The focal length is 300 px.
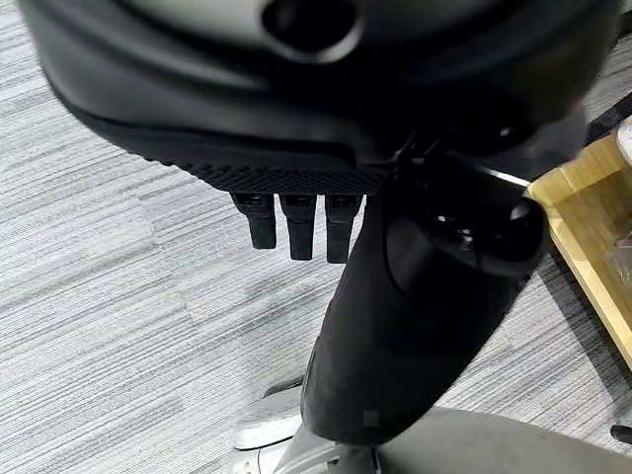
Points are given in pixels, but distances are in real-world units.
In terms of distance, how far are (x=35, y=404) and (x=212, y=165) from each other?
0.714 metres

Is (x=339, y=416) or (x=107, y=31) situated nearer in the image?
(x=107, y=31)

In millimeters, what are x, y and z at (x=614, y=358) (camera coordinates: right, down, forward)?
(589, 229, 611)

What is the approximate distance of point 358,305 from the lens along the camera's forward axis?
2.68 inches

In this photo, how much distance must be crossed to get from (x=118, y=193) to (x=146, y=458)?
1.586 ft

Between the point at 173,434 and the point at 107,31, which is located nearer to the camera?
the point at 107,31

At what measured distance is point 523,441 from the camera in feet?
0.214

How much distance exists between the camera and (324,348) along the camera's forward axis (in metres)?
0.082

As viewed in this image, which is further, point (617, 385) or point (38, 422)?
point (617, 385)

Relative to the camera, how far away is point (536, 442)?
6.2 cm

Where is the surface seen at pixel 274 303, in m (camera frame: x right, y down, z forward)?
(-0.108, 0.106, 0.573)

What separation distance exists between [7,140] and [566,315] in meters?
1.186

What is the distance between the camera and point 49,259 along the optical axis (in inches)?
21.51

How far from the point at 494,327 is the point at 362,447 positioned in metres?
0.054

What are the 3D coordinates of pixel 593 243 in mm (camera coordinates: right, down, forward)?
(486, -10, 549)

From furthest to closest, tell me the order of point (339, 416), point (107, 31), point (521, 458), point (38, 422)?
point (38, 422) → point (339, 416) → point (521, 458) → point (107, 31)

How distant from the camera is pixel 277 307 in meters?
0.572

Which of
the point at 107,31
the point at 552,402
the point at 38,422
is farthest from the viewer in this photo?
the point at 552,402

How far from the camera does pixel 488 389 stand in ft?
1.902

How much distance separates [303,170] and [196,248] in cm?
56.7

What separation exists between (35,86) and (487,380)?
3.599ft

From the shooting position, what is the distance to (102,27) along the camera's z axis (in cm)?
4.1

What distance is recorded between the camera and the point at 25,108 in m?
0.595
